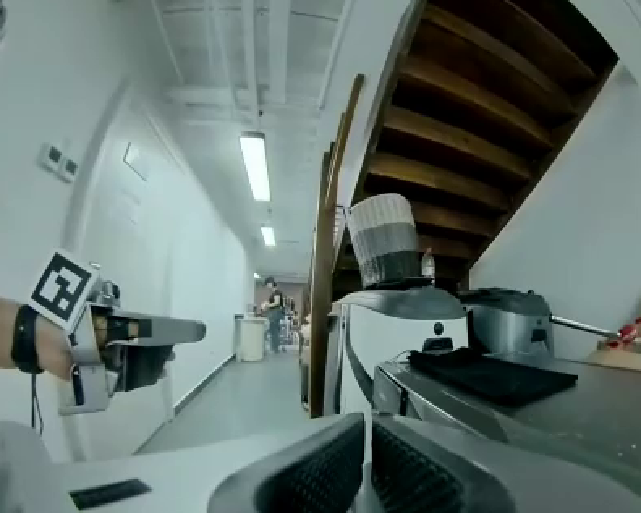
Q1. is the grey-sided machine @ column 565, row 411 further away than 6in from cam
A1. Yep.

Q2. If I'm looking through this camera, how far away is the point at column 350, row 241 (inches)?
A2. About 69in.

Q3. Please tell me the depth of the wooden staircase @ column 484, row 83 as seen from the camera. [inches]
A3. About 42in.

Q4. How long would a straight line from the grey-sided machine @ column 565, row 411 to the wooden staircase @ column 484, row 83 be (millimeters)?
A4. About 1590mm.

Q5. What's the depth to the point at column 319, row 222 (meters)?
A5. About 2.03m.

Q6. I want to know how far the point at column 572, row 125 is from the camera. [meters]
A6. About 1.02m.

